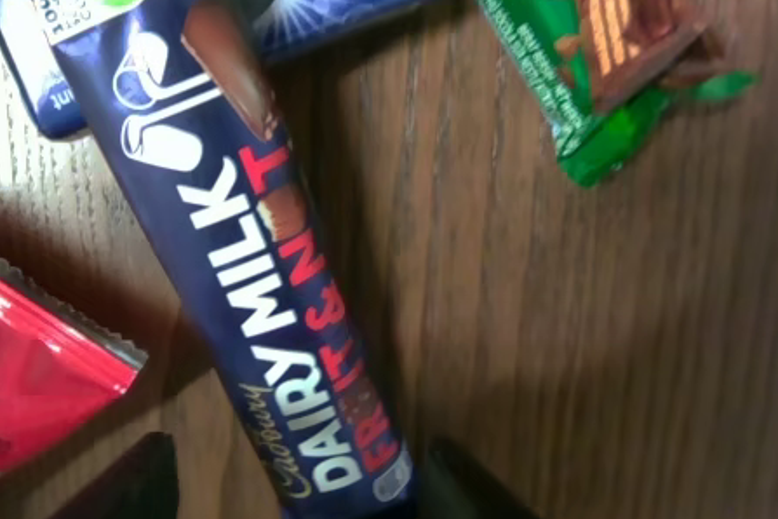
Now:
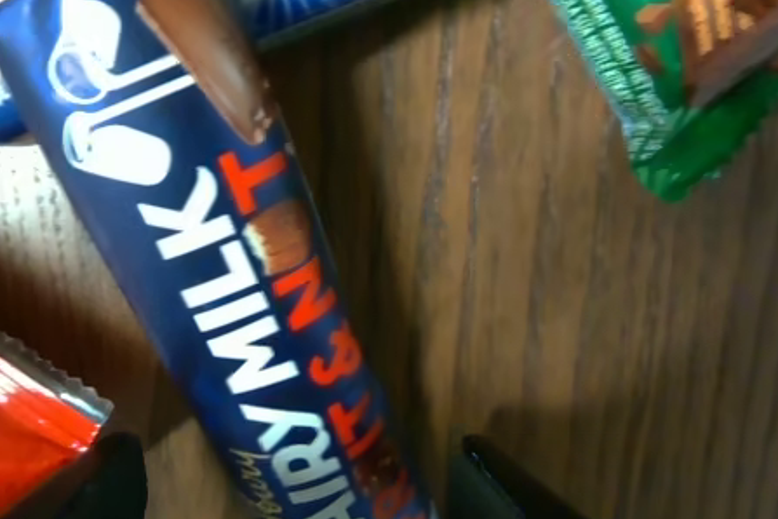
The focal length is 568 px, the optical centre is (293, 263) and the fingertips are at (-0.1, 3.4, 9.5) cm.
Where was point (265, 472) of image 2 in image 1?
[269, 404]
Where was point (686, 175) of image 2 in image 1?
[598, 166]
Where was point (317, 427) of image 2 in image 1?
[311, 365]
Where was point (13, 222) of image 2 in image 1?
[52, 206]
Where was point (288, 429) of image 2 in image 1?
[288, 366]
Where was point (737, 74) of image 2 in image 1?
[630, 90]
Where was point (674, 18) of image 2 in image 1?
[582, 47]
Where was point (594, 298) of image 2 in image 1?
[533, 269]
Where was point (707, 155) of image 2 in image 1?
[612, 152]
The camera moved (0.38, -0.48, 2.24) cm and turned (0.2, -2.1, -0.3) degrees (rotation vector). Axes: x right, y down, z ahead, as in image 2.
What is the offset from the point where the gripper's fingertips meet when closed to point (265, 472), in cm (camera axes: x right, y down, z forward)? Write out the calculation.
In image 1: (269, 404)
Lens distortion: small
Corrected for the turn = (269, 404) rotated by (-0.2, 2.1, 0.3) degrees = (289, 406)
Disparity in y = 406 − 472 = -66 px
Pixels from centre = 406 − 263 = 143 px
Depth = (focal length × move down − pixels from centre × move ahead) / disparity = (568 × (-0.48) − 143 × 2.24) / (-66) = (-272.64 − 320.32) / (-66) = -592.96 / (-66) = 9.0 cm
Right of the camera = (x − centre x) × depth / focal length = (265 − 293) × 9.0 / 568 = -0.4 cm
Down from the camera = (y − centre y) × depth / focal length = (472 − 263) × 9.0 / 568 = 3.3 cm
Offset = (right, down, depth) − fingertips = (-0.4, 3.3, 9.0) − (-0.1, 3.4, 9.5) = (-0.3, -0.1, -0.5) cm
Between the fingers? yes
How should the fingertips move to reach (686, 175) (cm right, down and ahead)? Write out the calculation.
In image 1: (598, 166)
Lens distortion: small
Corrected for the turn = (598, 166) rotated by (-0.2, 2.1, 0.3) degrees = (626, 168)
Disparity in x = 626 − 686 = -60 px
Pixels from centre = 626 − 293 = 333 px
Depth = (focal length × move right − pixels from centre × move ahead) / disparity = (568 × 0.38 − 333 × 2.24) / (-60) = (215.84 − 745.92) / (-60) = -530.08 / (-60) = 8.8 cm
Right of the camera = (x − centre x) × depth / focal length = (686 − 293) × 8.8 / 568 = 6.1 cm
Down from the camera = (y − centre y) × depth / focal length = (175 − 263) × 8.8 / 568 = -1.4 cm
Offset = (right, down, depth) − fingertips = (6.1, -1.4, 8.8) − (-0.1, 3.4, 9.5) = (6.2, -4.8, -0.7) cm
Between the fingers? no
